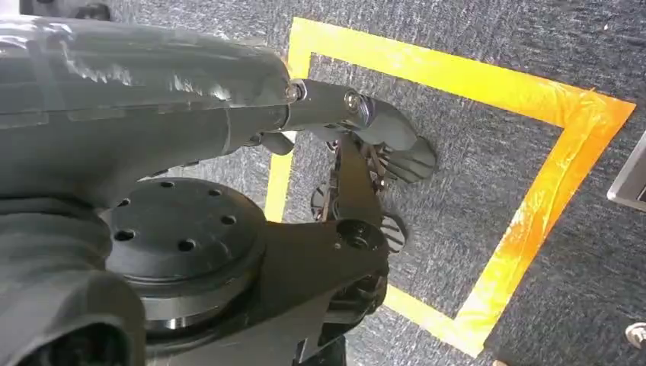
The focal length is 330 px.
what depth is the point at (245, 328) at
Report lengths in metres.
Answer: 0.200 metres.
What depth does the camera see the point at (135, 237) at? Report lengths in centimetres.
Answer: 17.7 centimetres.
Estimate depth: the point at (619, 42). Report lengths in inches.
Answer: 18.4 inches.
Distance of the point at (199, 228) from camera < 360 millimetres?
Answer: Yep.
